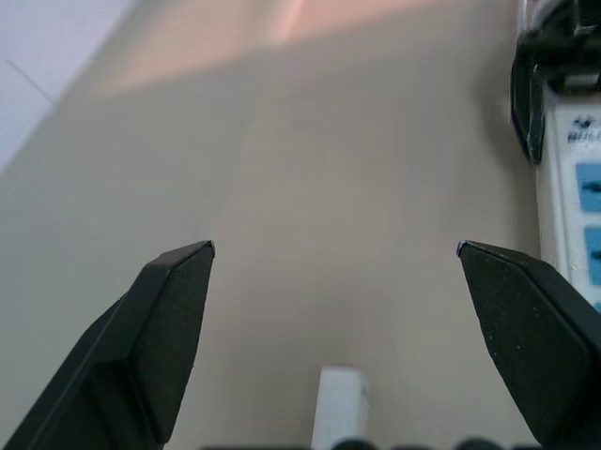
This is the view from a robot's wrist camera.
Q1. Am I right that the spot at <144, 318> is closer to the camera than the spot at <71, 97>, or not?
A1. Yes

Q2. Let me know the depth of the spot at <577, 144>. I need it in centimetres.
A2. 20.8 cm

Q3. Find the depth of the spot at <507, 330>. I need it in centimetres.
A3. 8.0 cm

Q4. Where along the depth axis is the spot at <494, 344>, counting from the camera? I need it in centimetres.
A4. 8.5 cm

